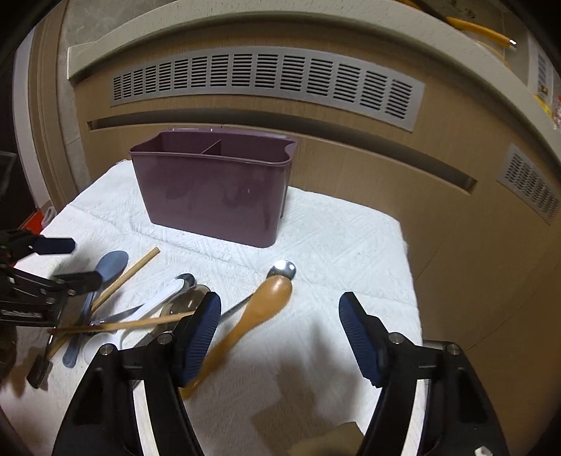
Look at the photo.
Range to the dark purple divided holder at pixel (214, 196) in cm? Roughly 20.3 centimetres.
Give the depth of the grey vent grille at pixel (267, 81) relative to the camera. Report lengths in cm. Roughly 24.1 centimetres.
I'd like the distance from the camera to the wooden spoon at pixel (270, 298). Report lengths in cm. Roughly 18.2 centimetres.
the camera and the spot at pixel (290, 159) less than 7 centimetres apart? No.
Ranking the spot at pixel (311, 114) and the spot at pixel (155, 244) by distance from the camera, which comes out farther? The spot at pixel (311, 114).
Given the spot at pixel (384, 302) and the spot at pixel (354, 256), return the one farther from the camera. The spot at pixel (354, 256).
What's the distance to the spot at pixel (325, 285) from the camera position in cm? Roughly 21.0 centimetres.
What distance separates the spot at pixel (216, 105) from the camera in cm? Roughly 27.9 centimetres.
